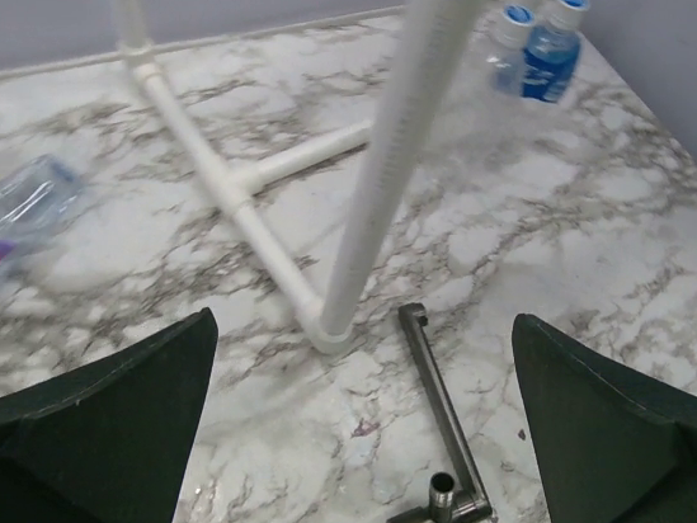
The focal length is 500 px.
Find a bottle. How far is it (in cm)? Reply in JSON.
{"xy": [552, 48], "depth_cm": 47.9}
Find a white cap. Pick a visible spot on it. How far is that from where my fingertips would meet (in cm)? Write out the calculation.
Where the fingertips would meet: pixel (363, 324), depth ≈ 14.9 cm
White cap: pixel (569, 6), depth ≈ 44.3 cm
Forward = object depth - fingertip depth = 44.3 - 14.9 = 29.4 cm
Right of the fingertips ≈ 17.1 cm
Down from the fingertips ≈ -24.8 cm
Straight-line distance = √(forward² + right² + down²) = √(29.4² + 17.1² + (-24.8)²) = 42.1 cm
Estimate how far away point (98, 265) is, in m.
0.46
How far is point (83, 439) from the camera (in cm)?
8.4
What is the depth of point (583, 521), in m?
0.10
